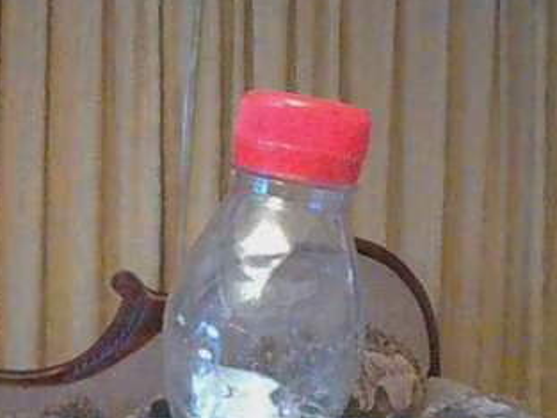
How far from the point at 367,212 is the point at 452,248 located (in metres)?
0.322

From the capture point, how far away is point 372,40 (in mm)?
2451

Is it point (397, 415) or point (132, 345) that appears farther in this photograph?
point (132, 345)

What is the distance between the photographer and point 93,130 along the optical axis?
7.455 feet

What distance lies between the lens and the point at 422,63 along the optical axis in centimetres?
246.3

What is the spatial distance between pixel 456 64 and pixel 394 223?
0.583 meters

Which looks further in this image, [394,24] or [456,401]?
[394,24]

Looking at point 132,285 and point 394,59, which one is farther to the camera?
point 394,59

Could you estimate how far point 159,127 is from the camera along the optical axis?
2.289 m

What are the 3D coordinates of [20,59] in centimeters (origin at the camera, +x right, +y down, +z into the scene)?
(-85.0, -49.4, 225.8)

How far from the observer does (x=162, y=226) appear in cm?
227.0

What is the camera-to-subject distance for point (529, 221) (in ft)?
8.087

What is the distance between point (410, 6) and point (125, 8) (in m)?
0.963

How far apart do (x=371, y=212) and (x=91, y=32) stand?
1.109 meters

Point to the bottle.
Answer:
(269, 322)

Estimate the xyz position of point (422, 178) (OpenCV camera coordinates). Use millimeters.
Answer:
(482, -98, 2432)

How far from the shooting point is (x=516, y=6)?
2525 mm

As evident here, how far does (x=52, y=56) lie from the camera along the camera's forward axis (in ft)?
7.475
